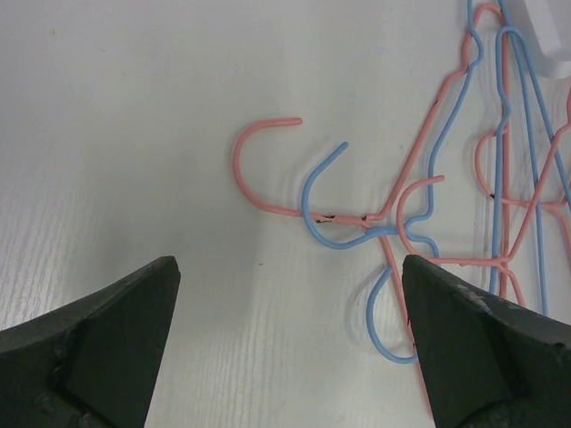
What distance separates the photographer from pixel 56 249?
0.602ft

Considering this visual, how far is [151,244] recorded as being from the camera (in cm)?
20.0

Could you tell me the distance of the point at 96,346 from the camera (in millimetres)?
87

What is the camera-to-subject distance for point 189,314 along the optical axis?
203 millimetres

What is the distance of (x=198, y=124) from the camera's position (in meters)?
0.22

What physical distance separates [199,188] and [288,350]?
10.3 cm

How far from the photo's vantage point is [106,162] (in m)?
0.20

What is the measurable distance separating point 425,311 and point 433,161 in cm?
17.9

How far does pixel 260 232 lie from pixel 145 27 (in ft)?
0.41

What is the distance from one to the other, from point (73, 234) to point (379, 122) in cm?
19.5

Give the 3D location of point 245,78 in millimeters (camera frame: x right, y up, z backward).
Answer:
(-23, 79, -230)

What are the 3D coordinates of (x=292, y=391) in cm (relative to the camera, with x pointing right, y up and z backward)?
(0.4, -10.0, -22.0)

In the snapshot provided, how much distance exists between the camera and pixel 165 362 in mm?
196

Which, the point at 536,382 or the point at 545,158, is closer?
the point at 536,382

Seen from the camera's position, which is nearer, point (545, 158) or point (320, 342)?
point (320, 342)

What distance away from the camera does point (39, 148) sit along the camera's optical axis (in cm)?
18.6

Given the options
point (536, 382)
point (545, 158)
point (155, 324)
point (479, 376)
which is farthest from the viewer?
point (545, 158)

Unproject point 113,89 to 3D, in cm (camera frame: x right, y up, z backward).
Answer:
(-8.8, 6.3, -20.1)

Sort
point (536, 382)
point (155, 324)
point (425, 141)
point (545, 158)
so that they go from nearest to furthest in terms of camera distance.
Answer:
1. point (536, 382)
2. point (155, 324)
3. point (425, 141)
4. point (545, 158)

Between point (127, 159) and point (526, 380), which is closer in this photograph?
point (526, 380)

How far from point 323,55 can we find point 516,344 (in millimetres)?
221

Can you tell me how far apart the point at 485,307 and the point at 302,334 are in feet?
0.48

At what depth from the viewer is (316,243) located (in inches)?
9.29
